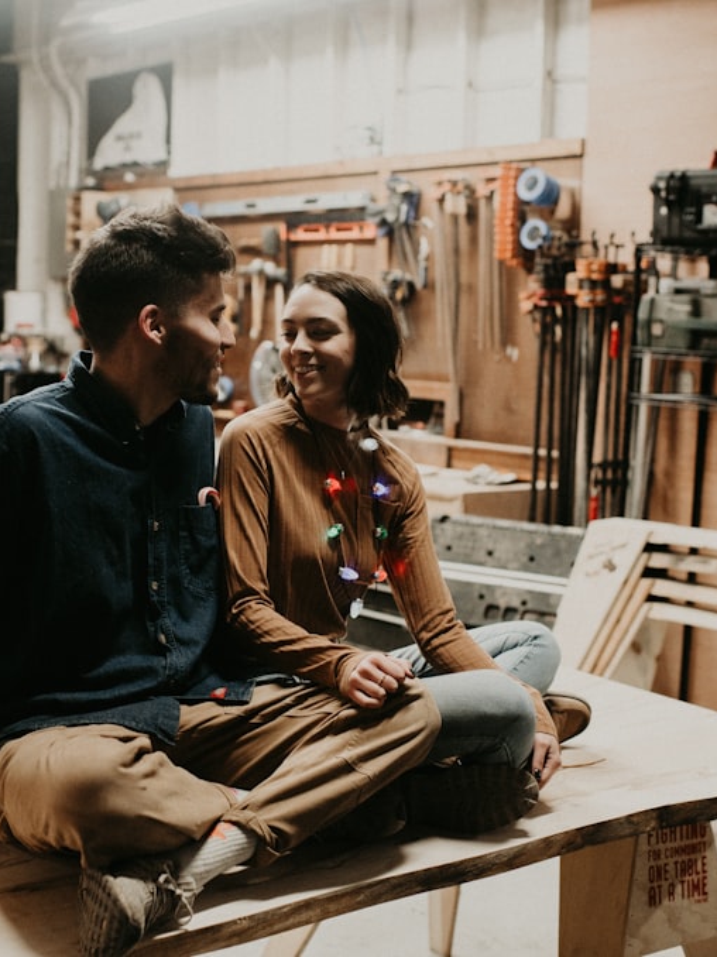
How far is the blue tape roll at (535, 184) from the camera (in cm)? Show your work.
Endpoints: (515, 188), (560, 188)
Physical size: about 16.0 cm
Size in pixels = 560 - 515 = 45 px
Focal length: about 1310 px
Distance = focal length * physical size / size in pixels = 1310 * 16.0 / 45 = 465.8 cm
